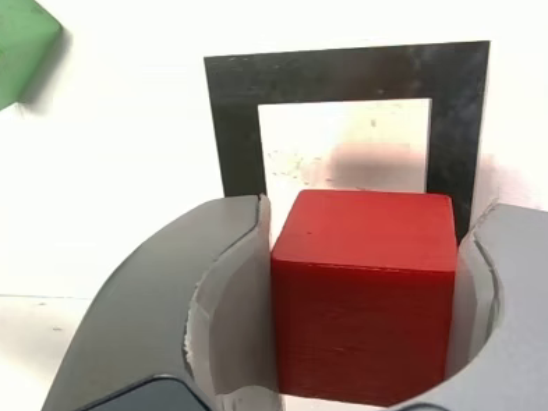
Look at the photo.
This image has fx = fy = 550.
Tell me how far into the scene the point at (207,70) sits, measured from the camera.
Estimated at 20.2 cm.
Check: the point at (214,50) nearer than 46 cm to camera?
yes
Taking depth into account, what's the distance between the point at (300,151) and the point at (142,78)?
Straight line: 6.5 cm.
